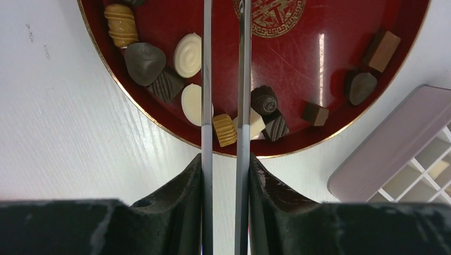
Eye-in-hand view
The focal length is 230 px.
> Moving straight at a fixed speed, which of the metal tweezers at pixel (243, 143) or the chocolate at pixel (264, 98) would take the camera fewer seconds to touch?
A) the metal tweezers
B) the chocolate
A
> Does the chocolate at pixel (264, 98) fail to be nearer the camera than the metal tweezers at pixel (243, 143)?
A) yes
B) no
A
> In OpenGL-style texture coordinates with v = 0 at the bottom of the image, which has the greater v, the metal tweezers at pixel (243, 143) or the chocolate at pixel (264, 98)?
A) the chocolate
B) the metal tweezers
A
